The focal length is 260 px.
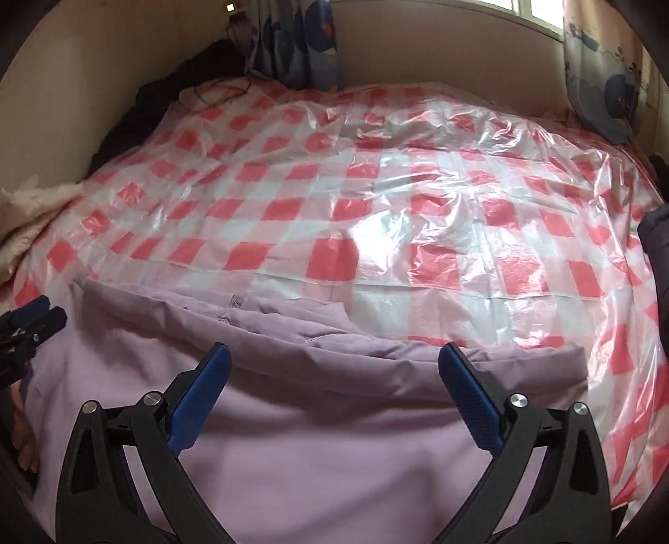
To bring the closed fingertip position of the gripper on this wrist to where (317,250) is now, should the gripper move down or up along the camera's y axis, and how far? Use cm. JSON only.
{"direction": "up", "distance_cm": 6.1}

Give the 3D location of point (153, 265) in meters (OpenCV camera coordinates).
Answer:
(-0.262, -0.010, 0.302)

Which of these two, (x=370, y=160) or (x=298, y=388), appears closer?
(x=298, y=388)

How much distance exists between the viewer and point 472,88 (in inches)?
25.92

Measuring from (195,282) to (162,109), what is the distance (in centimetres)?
65.1

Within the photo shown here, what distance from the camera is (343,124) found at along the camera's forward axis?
0.52 metres

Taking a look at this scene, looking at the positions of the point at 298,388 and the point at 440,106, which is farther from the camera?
the point at 440,106

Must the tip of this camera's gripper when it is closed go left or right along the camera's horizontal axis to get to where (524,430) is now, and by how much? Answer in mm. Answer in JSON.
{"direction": "right", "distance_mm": 52}

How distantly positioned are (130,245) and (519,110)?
1277 mm

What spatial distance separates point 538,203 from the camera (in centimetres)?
31.5

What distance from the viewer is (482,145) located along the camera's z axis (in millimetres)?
457

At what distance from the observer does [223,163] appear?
512mm

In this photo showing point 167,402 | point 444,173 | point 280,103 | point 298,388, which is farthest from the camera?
point 280,103

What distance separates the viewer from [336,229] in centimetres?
31.8

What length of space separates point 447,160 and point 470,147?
102mm

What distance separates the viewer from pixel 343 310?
0.752 ft

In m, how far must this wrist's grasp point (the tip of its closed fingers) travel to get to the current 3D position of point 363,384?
0.03

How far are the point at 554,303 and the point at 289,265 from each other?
0.982 feet

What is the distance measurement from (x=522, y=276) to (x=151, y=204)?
0.67 metres

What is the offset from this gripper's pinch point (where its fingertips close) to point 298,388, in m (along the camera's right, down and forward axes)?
(-0.024, 0.035, 0.018)

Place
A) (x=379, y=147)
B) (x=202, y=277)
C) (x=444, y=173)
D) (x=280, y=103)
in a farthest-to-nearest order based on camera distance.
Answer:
(x=280, y=103), (x=379, y=147), (x=444, y=173), (x=202, y=277)

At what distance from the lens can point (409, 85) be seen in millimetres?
644

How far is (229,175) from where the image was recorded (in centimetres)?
47.3

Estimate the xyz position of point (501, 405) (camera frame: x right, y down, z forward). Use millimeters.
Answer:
(54, 43, 62)

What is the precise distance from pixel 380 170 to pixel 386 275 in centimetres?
24.4

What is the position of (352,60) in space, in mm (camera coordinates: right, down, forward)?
(60, -746, 672)

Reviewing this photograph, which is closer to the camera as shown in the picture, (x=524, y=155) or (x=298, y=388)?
(x=298, y=388)
